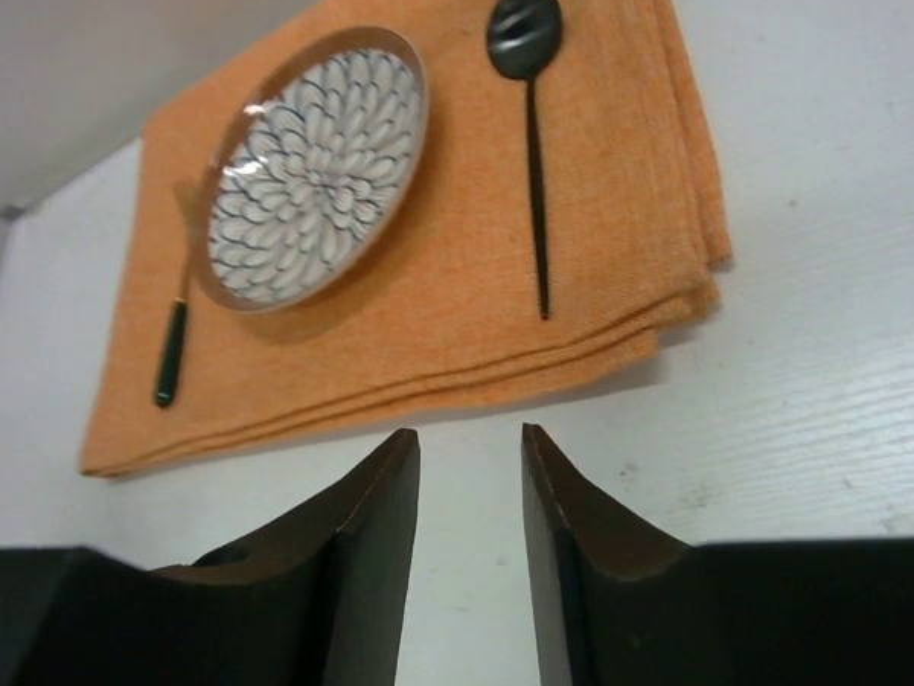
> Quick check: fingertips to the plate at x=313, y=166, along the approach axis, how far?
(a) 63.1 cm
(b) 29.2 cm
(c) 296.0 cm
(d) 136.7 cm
(b)
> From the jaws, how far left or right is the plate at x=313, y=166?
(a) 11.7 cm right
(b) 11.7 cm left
(b)
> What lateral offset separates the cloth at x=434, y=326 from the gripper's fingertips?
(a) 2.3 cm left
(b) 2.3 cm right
(a)
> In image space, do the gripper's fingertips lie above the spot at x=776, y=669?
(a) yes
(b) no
(a)
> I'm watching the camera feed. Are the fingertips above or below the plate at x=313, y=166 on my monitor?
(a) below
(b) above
(a)
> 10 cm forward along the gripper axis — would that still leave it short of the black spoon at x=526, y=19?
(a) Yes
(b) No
(a)
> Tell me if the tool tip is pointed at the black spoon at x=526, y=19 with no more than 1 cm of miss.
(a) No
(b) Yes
(a)
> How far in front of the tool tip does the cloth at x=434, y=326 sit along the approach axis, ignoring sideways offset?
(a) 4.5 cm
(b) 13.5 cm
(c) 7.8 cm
(b)
